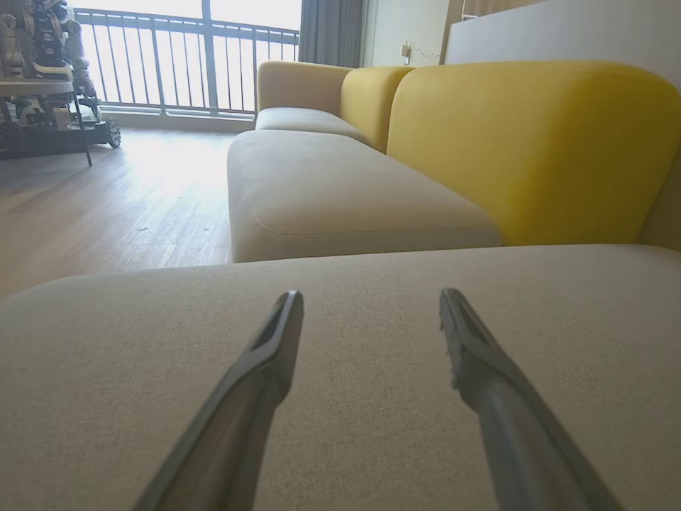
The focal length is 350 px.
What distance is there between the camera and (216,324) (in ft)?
1.03

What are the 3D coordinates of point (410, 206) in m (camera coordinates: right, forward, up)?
(0.150, 0.737, 0.104)

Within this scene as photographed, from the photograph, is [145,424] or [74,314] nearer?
[145,424]

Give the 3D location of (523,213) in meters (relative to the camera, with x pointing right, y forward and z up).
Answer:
(0.413, 0.752, 0.096)

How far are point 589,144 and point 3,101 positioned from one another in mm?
3366

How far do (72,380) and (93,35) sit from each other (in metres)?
4.23

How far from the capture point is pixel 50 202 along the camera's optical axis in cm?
160.6

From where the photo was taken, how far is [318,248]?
2.100 ft

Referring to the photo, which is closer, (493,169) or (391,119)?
(493,169)

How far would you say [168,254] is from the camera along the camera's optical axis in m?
1.25

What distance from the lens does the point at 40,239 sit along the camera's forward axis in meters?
1.29

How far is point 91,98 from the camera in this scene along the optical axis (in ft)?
8.20

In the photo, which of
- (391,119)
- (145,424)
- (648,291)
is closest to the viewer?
(145,424)

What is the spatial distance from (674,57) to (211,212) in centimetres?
163.4

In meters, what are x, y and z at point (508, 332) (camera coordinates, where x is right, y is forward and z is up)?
(0.156, 0.308, -0.072)

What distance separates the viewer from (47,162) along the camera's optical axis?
7.170ft

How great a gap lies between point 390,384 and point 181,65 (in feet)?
13.46

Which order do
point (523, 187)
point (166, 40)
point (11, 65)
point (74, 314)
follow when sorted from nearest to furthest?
point (74, 314), point (523, 187), point (11, 65), point (166, 40)

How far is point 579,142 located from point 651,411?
590 millimetres

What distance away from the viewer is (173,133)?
3.34 m

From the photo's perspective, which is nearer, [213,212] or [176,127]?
[213,212]

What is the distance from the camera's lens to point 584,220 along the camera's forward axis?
0.72m

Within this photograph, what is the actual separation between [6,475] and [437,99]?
4.228 feet
